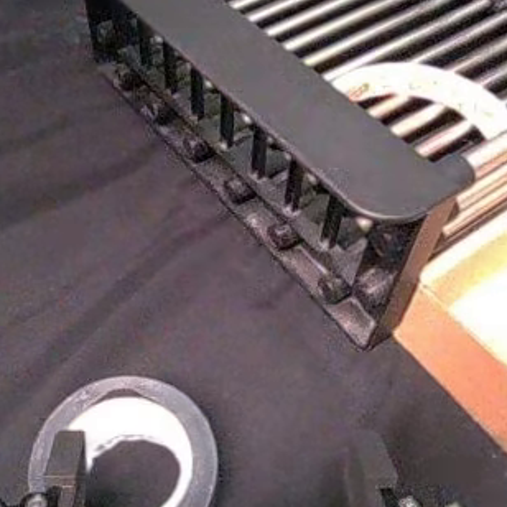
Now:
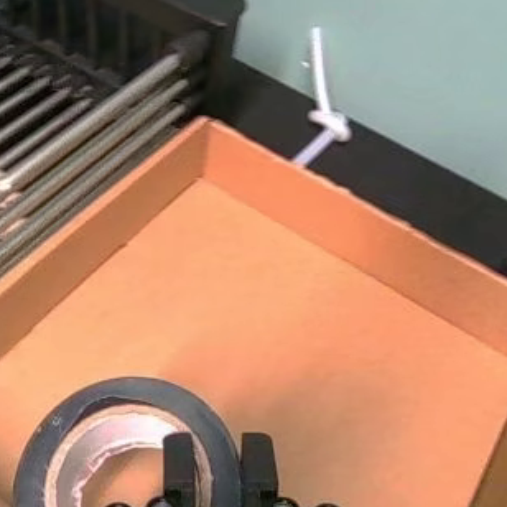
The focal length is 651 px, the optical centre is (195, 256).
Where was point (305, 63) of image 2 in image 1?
out of view
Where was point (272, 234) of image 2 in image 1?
out of view
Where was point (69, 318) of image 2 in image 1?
out of view
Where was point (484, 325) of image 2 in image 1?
out of view
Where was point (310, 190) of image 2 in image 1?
out of view
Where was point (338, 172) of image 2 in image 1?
out of view
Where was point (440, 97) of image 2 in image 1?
out of view
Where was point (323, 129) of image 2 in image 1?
out of view
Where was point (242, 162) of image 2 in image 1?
out of view
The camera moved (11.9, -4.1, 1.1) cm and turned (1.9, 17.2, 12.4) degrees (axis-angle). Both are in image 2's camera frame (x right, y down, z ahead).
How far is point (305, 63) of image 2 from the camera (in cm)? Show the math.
Same point in image 1: out of view, so can't triangulate
Estimated depth ≈ 40.8 cm
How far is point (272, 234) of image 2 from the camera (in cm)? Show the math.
Same point in image 1: out of view, so can't triangulate
Estimated depth ≈ 33.4 cm
